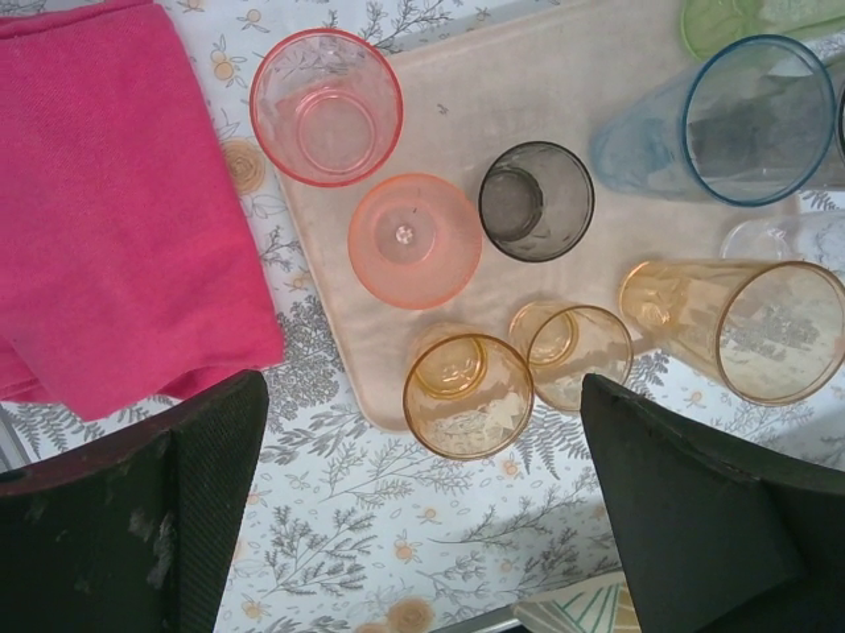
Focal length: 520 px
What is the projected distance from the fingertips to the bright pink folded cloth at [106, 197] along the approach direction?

Approximately 18.5cm.

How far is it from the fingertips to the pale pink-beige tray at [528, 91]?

Estimated at 30.6cm.

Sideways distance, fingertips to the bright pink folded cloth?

For the bright pink folded cloth: 20.2cm left.

